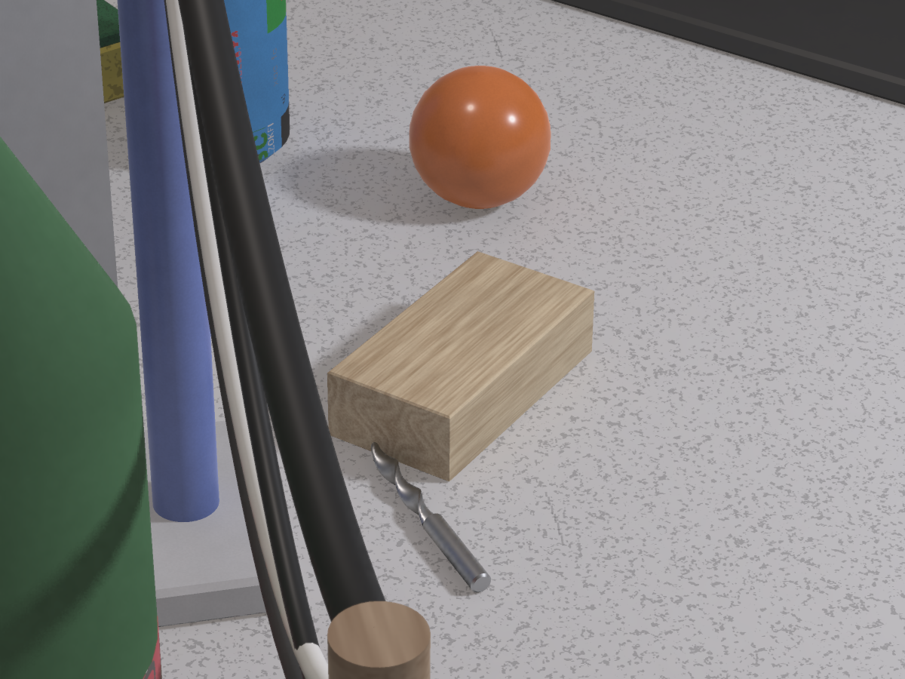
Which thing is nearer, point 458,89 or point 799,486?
point 799,486

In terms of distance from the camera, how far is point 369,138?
107.7 centimetres

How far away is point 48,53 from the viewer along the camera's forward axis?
85.7 centimetres

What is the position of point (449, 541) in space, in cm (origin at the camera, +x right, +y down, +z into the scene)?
(-0.1, 6.6, 83.4)

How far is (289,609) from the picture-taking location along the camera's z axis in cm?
55.9

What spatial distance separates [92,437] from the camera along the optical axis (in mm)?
504

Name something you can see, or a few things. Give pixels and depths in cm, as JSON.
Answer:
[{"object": "ball", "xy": [480, 136], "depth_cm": 99.1}]

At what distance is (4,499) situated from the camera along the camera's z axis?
1.619 feet

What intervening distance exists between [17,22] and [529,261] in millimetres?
244

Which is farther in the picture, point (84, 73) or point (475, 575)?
point (84, 73)

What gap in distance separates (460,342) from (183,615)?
153 millimetres

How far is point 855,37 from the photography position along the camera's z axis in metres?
1.134

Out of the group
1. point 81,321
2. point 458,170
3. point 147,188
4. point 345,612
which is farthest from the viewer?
point 458,170

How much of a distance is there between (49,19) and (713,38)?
38.7 centimetres

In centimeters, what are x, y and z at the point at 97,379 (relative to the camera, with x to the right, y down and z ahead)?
(-7.0, 0.8, 50.4)

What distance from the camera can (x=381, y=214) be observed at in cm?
102.4

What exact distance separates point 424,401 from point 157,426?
10.1cm

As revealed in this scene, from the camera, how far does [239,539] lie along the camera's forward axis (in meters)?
0.822
